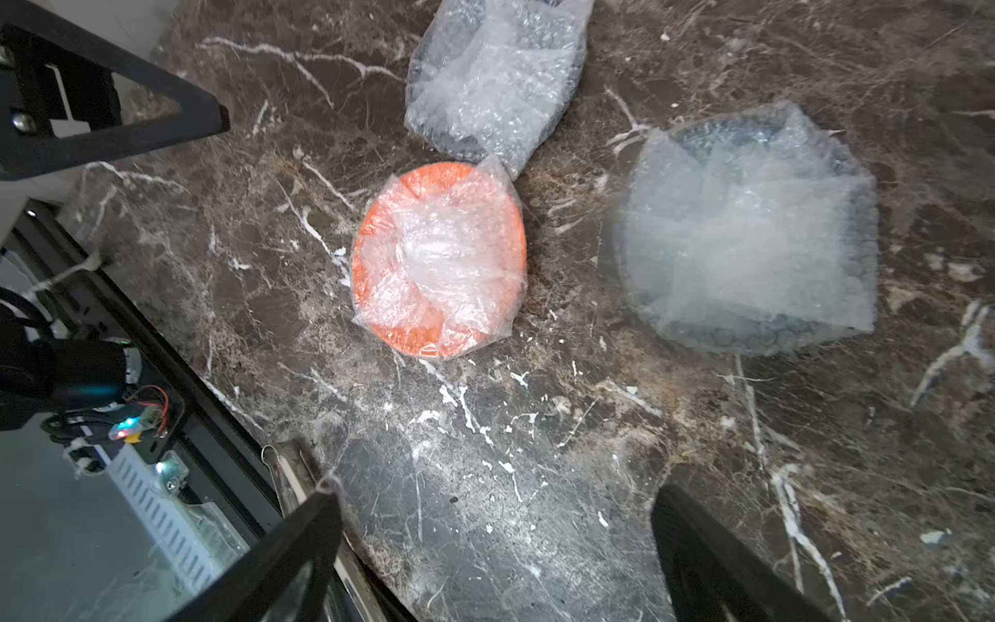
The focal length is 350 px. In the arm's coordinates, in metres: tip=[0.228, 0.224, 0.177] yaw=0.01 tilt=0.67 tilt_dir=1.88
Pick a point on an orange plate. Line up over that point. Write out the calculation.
Orange plate: pixel (430, 180)
Going straight down, the gripper lands at: (550, 424)
Error right in the picture ≈ -0.095 m
Error up in the picture ≈ 0.184 m
Picture right, in the arm's axes = (cos(yaw), sin(yaw)) = (cos(0.01), sin(0.01)) = (1.000, 0.010)
Picture up, in the arm's axes = (-sin(yaw), cos(yaw)) = (-0.010, 1.000)
Move = error right × picture right + error up × picture up = -0.095 × (1.000, 0.010) + 0.184 × (-0.010, 1.000) = (-0.097, 0.183) m
Target = tip + move = (0.228, 0.224) + (-0.097, 0.183) = (0.131, 0.407) m
Distance to move = √((-0.097)² + 0.183²) = 0.207 m
Lined up before moving (within 0.02 m)? 0.207 ≥ 0.02, so no
